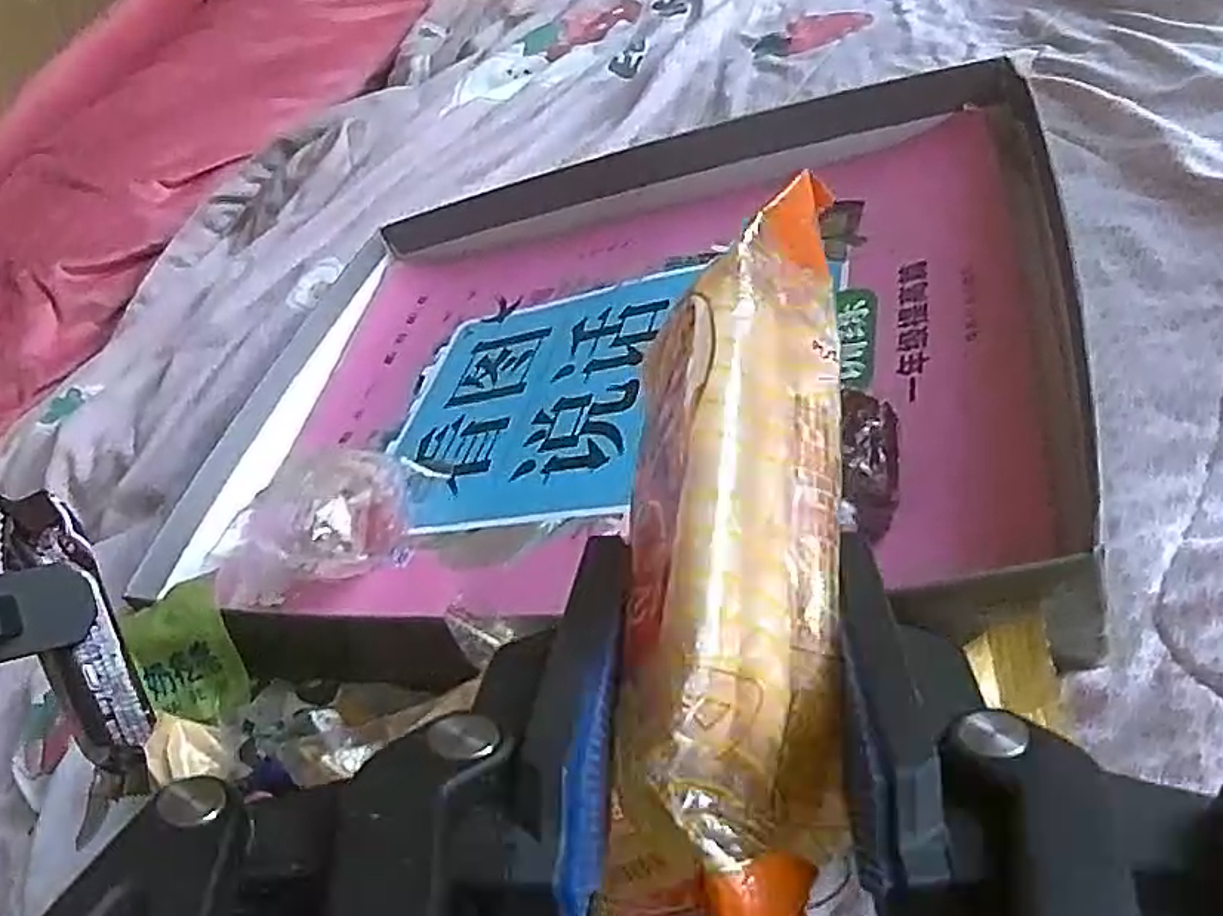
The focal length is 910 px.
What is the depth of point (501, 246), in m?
0.410
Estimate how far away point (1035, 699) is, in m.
0.145
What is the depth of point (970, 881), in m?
0.063
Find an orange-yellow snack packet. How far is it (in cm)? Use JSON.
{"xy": [729, 811], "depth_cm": 8.4}
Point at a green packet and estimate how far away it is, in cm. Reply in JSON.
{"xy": [178, 645], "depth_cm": 22.8}
